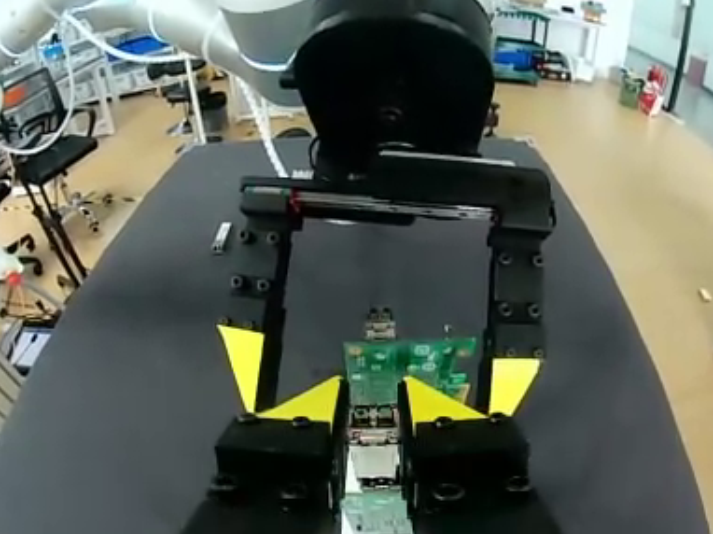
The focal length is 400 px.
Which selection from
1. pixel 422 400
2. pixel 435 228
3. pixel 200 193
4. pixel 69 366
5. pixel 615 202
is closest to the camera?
pixel 422 400

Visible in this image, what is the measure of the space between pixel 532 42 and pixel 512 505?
4.333 metres

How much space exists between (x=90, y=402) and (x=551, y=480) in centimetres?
42.6

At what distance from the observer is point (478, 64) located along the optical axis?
0.101 m

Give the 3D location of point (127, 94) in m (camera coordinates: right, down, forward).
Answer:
(-2.958, -2.108, 4.051)

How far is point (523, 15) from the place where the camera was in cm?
311.0

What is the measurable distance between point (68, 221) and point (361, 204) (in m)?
2.665

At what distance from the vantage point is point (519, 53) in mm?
3209

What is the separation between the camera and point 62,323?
0.398 metres

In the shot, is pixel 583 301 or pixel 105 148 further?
pixel 105 148

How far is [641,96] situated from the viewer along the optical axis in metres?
2.844

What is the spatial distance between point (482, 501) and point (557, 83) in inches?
171.17

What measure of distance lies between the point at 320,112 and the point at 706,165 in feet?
11.235

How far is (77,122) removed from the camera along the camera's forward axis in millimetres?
2486

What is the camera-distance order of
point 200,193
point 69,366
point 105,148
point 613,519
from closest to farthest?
point 613,519 < point 69,366 < point 200,193 < point 105,148

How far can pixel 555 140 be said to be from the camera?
2.348 m

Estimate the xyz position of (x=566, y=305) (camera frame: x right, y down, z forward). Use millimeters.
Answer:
(222, 44, 377)

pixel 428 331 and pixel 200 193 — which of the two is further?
pixel 200 193

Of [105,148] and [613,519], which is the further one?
[105,148]

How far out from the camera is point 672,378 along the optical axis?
1015 millimetres

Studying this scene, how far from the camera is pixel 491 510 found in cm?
6.3

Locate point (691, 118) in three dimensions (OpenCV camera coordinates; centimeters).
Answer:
(343.0, -147.8, 274.4)

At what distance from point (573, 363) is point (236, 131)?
2.691 meters
